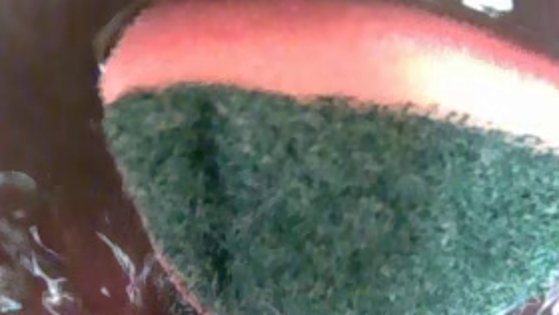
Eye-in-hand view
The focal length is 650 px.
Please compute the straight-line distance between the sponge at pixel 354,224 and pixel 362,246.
roughly 0.3 centimetres
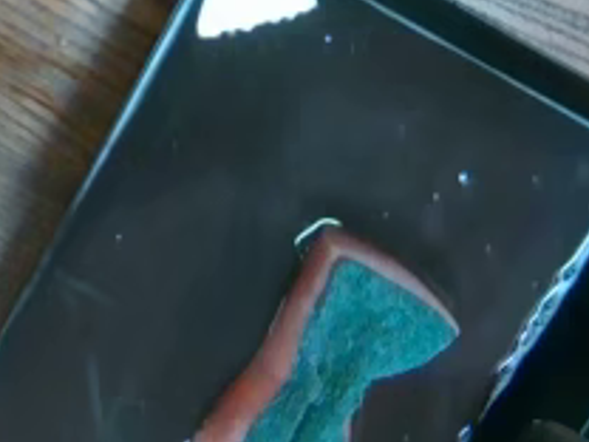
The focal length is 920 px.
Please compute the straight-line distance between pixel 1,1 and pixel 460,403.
roughly 22.2 centimetres
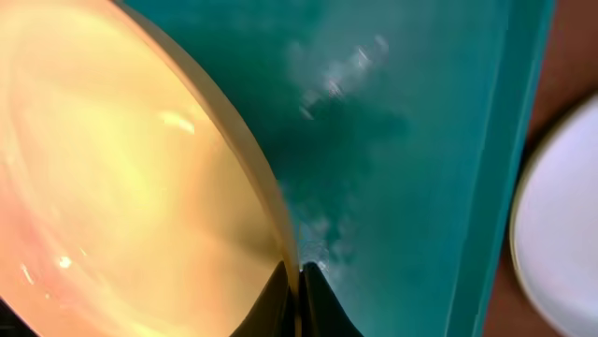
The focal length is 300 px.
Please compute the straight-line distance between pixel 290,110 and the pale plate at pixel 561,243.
roughly 20.6 centimetres
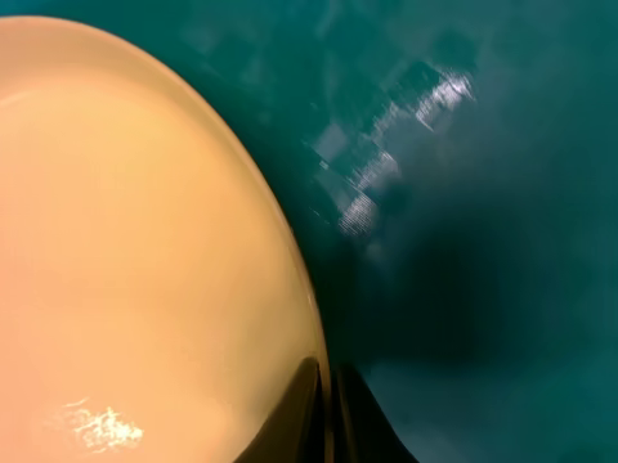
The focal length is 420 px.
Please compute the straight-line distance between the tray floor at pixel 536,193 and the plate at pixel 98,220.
roughly 12.8 centimetres
